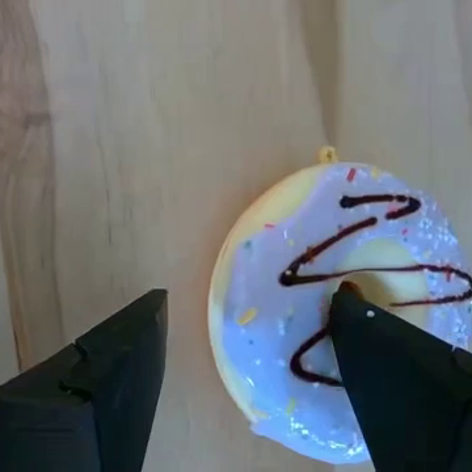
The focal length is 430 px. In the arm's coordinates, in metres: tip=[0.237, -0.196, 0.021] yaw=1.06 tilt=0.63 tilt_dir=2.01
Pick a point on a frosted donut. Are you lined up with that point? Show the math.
Frosted donut: pixel (302, 308)
Going straight down, the gripper lands at: (258, 314)
Error right in the picture ≈ 0.006 m
Error up in the picture ≈ 0.002 m
Picture right, in the arm's axes = (cos(yaw), sin(yaw)) = (cos(1.06), sin(1.06)) = (0.489, 0.872)
Picture up, in the arm's axes = (-sin(yaw), cos(yaw)) = (-0.872, 0.489)
Move = error right · picture right + error up · picture up = 0.006 · (0.489, 0.872) + 0.002 · (-0.872, 0.489) = (0.001, 0.006) m
New position = tip + move = (0.237, -0.196) + (0.001, 0.006) = (0.238, -0.190) m
Distance to move = √(0.001² + 0.006²) = 0.006 m
Lined up (within 0.02 m)? 0.006 < 0.02, so yes
